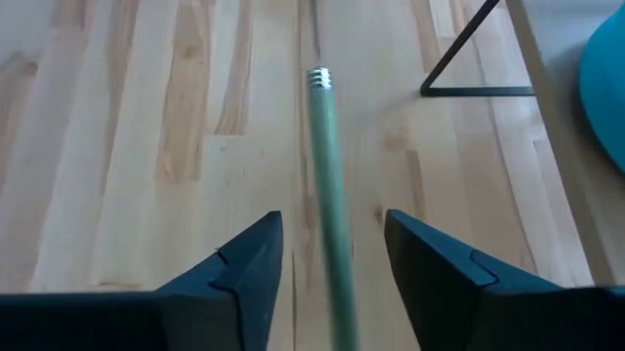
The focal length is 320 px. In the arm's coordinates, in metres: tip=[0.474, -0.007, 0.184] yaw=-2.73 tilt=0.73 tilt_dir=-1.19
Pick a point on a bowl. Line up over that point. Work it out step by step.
Bowl: at (608, 88)
Spot straight below the gripper: (317, 269)
Error right in the image ≈ 0.137 m
Error up in the image ≈ 0.074 m
Image right, in the arm's axes = (cos(yaw), sin(yaw)) = (cos(-2.73), sin(-2.73)) = (-0.916, -0.400)
Image up, in the arm's axes = (-sin(yaw), cos(yaw)) = (0.400, -0.916)
Move = error right × image right + error up × image up = 0.137 × (-0.916, -0.400) + 0.074 × (0.400, -0.916) = (-0.096, -0.123) m
New position = tip + move = (0.474, -0.007) + (-0.096, -0.123) = (0.378, -0.130) m
Distance to move = √((-0.096)² + (-0.123)²) = 0.156 m
Lined up before moving (within 0.02 m)? 0.156 ≥ 0.02, so no
